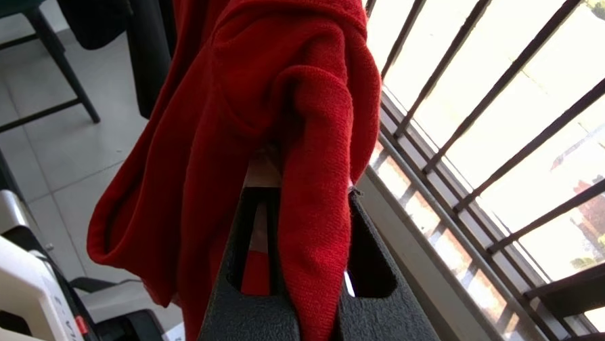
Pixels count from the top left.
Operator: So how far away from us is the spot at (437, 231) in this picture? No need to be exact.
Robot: 115 cm
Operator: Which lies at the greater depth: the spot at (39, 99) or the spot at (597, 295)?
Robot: the spot at (39, 99)
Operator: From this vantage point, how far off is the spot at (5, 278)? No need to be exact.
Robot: 35 cm
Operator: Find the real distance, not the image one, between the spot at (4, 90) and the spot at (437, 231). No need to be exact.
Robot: 153 cm
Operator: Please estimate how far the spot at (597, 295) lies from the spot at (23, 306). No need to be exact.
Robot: 100 cm
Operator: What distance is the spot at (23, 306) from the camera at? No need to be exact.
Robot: 39 cm
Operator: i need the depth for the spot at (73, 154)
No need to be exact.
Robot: 145 cm
